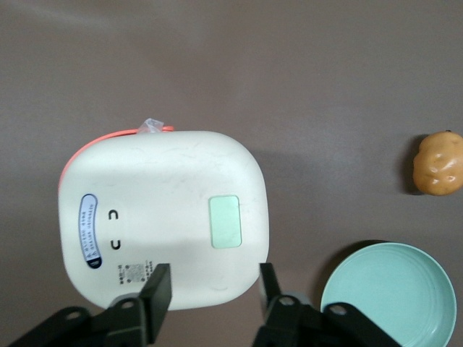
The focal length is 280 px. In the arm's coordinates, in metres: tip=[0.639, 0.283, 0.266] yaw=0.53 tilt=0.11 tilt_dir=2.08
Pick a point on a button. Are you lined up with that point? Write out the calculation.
Button: pixel (224, 221)
Going straight down, the gripper lands at: (223, 235)
Error right in the picture ≈ 0.001 m
Error up in the picture ≈ 0.012 m
Picture right, in the arm's axes = (cos(yaw), sin(yaw)) = (cos(0.53), sin(0.53)) = (0.863, 0.506)
Picture up, in the arm's axes = (-sin(yaw), cos(yaw)) = (-0.506, 0.863)
Move = error right × picture right + error up × picture up = 0.001 × (0.863, 0.506) + 0.012 × (-0.506, 0.863) = (-0.005, 0.011) m
New position = tip + move = (0.639, 0.283) + (-0.005, 0.011) = (0.634, 0.294) m
Distance to move = √((-0.005)² + 0.011²) = 0.012 m
Lined up (within 0.02 m)? 0.012 < 0.02, so yes
